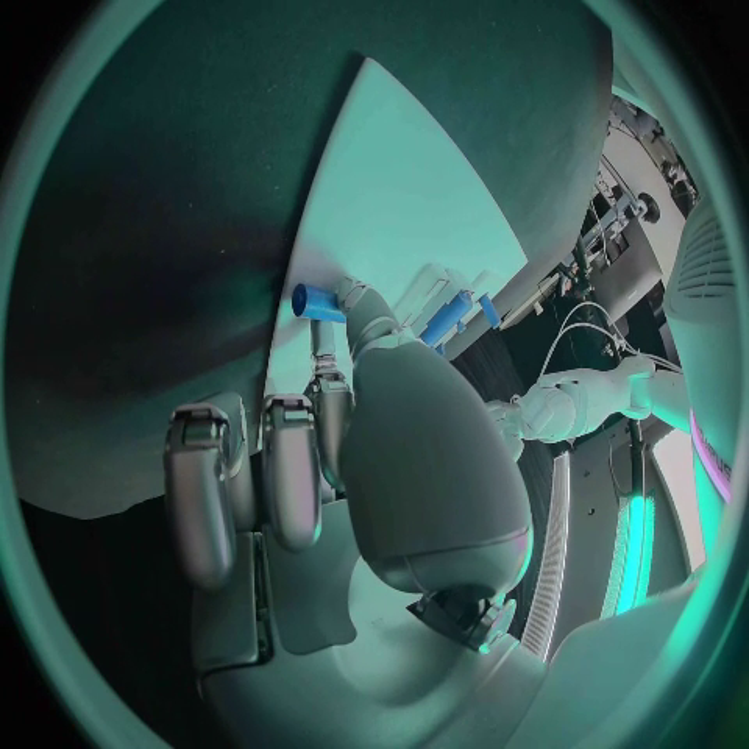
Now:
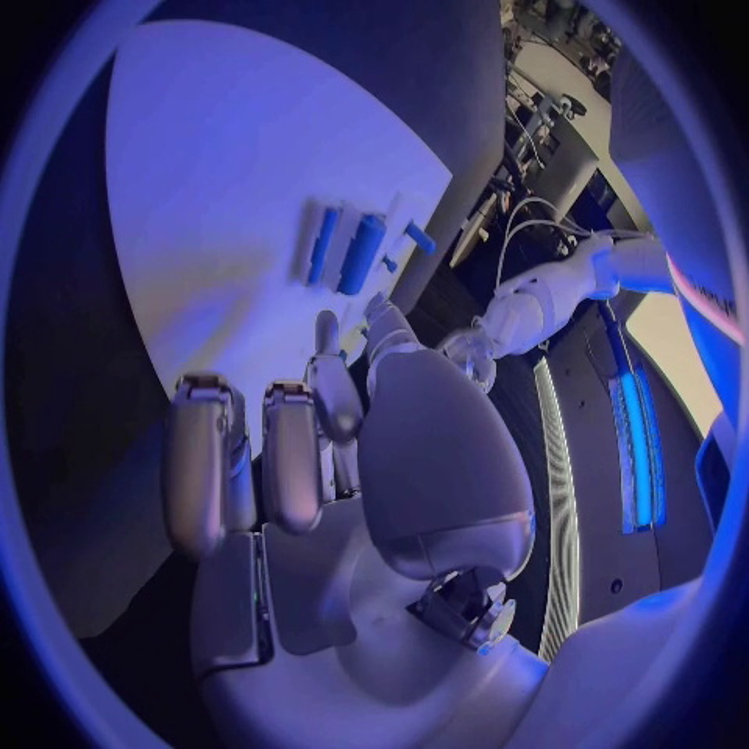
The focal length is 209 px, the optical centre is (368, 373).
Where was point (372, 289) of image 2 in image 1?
[440, 341]
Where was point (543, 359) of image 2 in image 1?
[566, 453]
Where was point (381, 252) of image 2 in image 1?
[455, 312]
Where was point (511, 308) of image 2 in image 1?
[549, 400]
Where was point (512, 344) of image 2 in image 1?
[542, 432]
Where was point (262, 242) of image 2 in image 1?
[385, 284]
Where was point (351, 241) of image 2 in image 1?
[444, 305]
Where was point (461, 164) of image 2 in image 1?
[537, 253]
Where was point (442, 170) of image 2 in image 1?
[519, 253]
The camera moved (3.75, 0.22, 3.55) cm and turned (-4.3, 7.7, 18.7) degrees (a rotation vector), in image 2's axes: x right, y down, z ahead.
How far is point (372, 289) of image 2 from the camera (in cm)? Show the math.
Match in image 1: (440, 341)
Lens distortion: too large to triangulate
Estimated depth ≈ 30.1 cm
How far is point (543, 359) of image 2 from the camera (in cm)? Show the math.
Match in image 1: (566, 453)
Lens distortion: too large to triangulate
Estimated depth ≈ 264.7 cm
